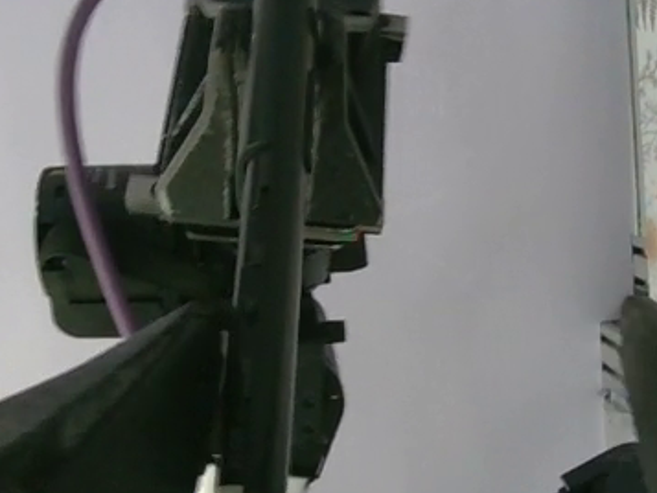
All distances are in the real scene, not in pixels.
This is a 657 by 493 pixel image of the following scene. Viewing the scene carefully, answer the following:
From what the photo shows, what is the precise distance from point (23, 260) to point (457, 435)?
43.0 cm

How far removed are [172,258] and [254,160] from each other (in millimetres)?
184

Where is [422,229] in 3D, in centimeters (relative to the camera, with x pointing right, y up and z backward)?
(9.0, 1.7, -74.5)

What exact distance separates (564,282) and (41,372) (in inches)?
19.28

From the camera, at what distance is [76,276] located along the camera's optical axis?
32.3cm

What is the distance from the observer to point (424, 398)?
773 mm

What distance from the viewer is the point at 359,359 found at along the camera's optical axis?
76.1 cm

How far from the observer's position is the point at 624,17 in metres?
0.728

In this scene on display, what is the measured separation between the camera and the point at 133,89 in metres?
0.705

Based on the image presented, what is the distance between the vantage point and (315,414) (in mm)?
367

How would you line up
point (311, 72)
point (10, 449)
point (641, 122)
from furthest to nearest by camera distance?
point (641, 122)
point (311, 72)
point (10, 449)

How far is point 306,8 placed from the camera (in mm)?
162

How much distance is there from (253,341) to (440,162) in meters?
0.621

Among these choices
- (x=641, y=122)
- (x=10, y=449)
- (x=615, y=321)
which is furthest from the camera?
(x=615, y=321)

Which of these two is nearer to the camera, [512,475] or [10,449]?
[10,449]

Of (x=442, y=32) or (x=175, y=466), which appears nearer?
(x=175, y=466)

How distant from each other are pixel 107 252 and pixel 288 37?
184mm

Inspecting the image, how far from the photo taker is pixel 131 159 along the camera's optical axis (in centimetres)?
71.4

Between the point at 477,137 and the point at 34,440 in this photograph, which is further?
the point at 477,137

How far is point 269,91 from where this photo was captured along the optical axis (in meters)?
0.152

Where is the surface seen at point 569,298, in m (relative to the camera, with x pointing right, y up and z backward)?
(0.240, -0.052, -0.771)

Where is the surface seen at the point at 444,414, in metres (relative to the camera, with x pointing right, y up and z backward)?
(0.115, -0.165, -0.778)

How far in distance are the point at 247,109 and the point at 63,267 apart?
0.627ft
